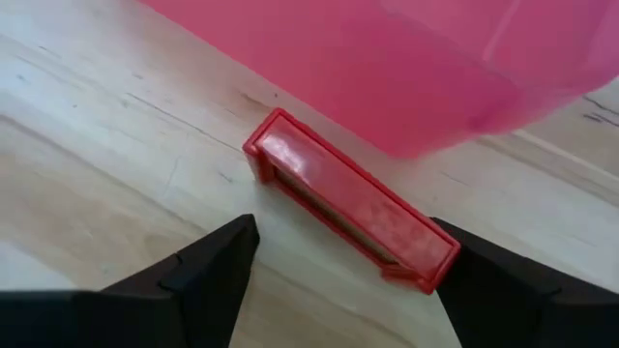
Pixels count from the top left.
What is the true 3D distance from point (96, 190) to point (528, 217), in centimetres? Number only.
15.4
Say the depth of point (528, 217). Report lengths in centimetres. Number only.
11.4
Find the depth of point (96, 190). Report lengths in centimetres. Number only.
10.8
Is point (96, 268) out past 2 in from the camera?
yes
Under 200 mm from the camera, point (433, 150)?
yes
